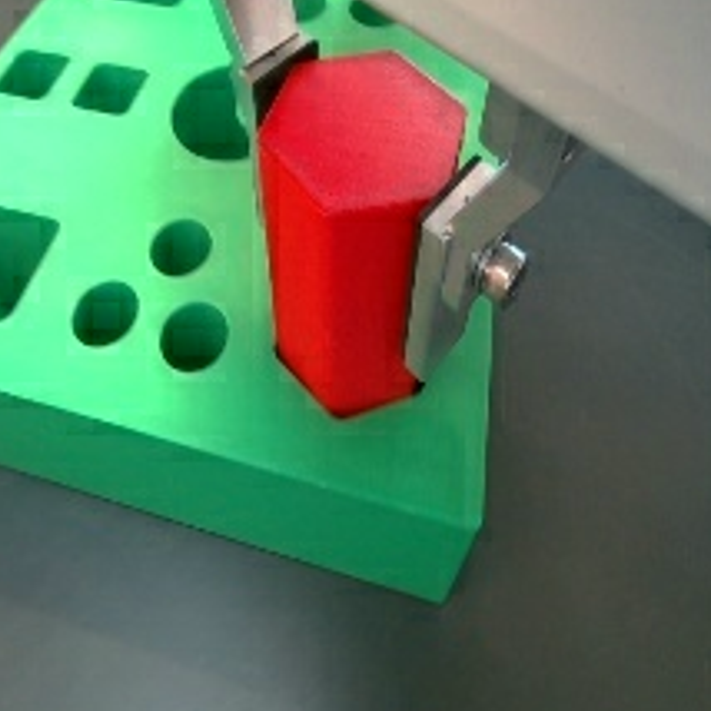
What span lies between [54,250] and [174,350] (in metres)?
0.051

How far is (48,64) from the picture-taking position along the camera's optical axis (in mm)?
233

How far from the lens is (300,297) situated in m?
0.133

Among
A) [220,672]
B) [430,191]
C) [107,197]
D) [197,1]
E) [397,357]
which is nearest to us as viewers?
[430,191]

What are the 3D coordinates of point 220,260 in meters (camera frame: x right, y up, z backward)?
(-0.048, 0.025, -0.181)

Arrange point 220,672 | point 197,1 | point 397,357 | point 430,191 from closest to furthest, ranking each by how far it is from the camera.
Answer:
point 430,191
point 397,357
point 220,672
point 197,1

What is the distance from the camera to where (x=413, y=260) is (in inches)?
4.85

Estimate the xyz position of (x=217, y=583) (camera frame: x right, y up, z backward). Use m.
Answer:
(-0.048, -0.060, -0.177)

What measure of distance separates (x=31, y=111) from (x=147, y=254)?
0.280 ft

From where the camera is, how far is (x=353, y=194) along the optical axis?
0.368 feet

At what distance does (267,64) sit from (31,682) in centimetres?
16.0

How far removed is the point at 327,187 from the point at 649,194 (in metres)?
0.247

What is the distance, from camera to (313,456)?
146 millimetres

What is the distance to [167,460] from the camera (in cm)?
15.5

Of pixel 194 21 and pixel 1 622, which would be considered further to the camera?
pixel 194 21

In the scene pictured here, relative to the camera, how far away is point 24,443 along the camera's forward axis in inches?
6.68

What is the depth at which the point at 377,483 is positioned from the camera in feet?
0.474

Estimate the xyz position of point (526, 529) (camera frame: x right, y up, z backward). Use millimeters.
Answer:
(64, -49, -196)

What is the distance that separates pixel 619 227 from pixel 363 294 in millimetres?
208

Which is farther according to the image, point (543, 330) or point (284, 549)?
point (543, 330)

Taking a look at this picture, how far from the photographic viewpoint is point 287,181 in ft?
0.385

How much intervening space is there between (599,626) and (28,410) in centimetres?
19.8
